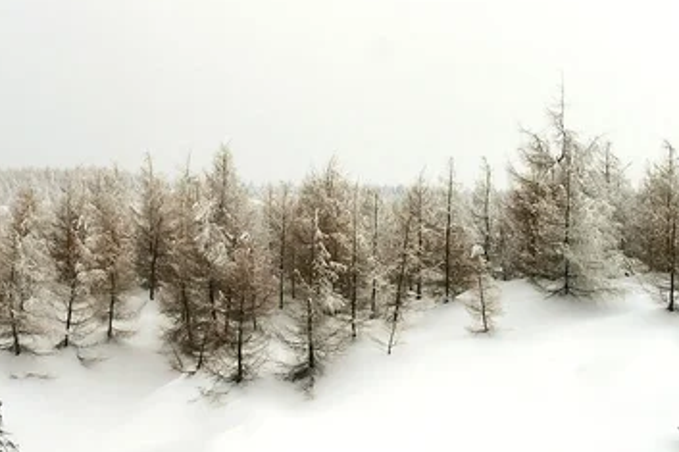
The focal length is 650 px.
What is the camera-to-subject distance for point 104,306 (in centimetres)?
3485

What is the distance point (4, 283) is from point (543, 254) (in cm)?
2803

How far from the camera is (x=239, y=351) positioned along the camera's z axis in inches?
1157

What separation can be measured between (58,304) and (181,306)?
8919 millimetres

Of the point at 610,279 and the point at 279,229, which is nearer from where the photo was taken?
the point at 610,279

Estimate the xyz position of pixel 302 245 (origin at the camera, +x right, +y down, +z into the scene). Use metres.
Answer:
(-1.82, 0.97, 32.30)

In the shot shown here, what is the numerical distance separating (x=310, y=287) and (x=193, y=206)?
831 centimetres

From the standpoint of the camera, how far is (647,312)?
3052 centimetres

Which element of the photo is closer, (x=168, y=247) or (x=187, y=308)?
(x=187, y=308)

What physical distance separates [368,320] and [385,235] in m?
9.36

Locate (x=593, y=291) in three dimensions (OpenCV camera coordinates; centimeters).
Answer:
(1241, 322, 3211)

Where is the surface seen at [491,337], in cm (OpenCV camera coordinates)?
(698, 514, 2999)

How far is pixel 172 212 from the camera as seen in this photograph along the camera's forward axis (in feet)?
128

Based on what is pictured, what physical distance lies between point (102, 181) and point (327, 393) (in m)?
28.5

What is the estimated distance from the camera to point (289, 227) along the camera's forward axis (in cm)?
3606

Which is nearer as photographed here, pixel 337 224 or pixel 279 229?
pixel 337 224

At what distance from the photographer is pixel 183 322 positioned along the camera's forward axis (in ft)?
108

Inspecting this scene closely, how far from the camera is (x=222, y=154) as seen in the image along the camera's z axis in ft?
118

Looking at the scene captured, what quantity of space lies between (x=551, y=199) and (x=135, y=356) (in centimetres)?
2298

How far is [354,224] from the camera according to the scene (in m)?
33.4

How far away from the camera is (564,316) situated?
103 feet
